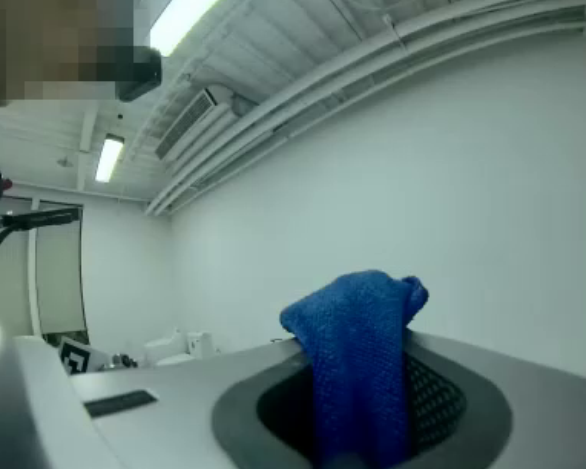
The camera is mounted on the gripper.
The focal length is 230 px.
* **camera depth of point column 487, row 109:** 0.98 m
* **deeper object, point column 553, row 144 vs point column 307, row 42:** point column 307, row 42
* **lens-to-point column 316, row 92 distance:** 1.48 m
* **point column 553, row 144 to point column 316, row 212 straight line:** 1.71 m
* **point column 207, row 216 z-depth:** 2.81 m
